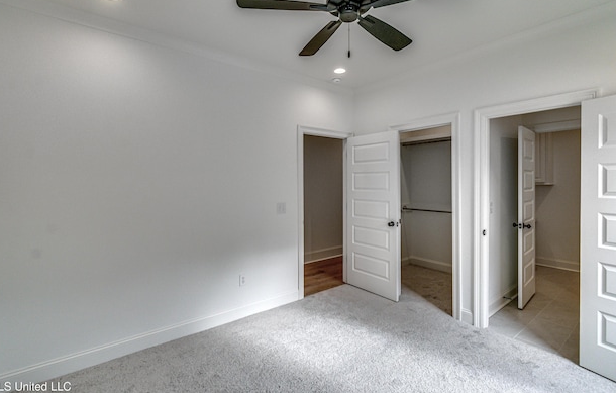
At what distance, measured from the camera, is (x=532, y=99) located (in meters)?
2.52

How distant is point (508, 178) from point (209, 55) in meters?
3.53

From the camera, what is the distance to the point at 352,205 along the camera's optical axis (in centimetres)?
400

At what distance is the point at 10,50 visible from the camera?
2.04 meters

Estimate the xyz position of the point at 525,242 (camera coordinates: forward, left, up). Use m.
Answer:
(3.35, -2.45, -0.52)

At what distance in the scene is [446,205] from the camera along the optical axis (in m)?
4.75

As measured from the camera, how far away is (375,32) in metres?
1.90

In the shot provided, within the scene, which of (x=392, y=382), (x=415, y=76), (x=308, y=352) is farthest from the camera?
(x=415, y=76)

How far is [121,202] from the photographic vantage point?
2451 mm

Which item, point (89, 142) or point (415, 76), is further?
point (415, 76)

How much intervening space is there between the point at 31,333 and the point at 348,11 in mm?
2997

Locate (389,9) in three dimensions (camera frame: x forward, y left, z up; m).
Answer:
(2.21, -0.60, 1.37)

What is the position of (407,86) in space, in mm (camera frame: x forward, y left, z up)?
(3467, -1152, 1273)

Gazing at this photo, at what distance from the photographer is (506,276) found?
3548mm

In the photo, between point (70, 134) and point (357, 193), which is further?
point (357, 193)

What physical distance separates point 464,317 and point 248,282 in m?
2.24

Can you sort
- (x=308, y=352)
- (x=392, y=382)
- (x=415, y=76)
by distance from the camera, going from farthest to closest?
(x=415, y=76), (x=308, y=352), (x=392, y=382)

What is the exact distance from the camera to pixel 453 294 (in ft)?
10.2

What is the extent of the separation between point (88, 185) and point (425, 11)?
9.43 ft

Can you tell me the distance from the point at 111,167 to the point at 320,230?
3844 millimetres

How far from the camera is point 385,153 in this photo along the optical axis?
11.7ft

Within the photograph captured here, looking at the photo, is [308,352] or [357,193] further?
[357,193]

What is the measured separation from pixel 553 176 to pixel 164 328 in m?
5.94
